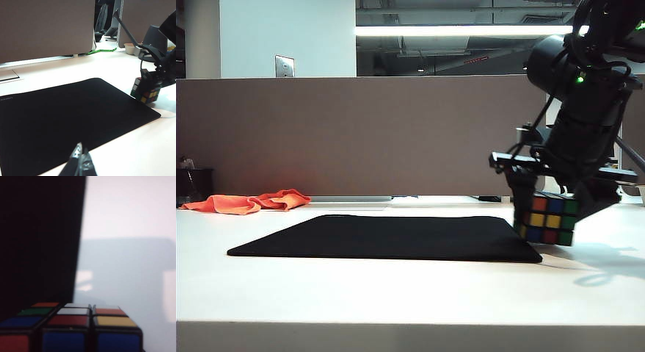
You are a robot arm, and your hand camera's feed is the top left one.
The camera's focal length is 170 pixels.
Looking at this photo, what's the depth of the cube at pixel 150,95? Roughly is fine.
434 mm
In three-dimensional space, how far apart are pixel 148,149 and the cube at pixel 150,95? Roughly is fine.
161 mm
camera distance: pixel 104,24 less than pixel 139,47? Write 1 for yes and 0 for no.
0
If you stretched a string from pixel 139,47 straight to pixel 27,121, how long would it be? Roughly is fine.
345 mm
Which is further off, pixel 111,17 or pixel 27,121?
Pixel 111,17
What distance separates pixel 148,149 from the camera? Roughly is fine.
317 mm
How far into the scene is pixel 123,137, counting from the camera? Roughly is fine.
343 mm
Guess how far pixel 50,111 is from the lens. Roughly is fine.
415 mm
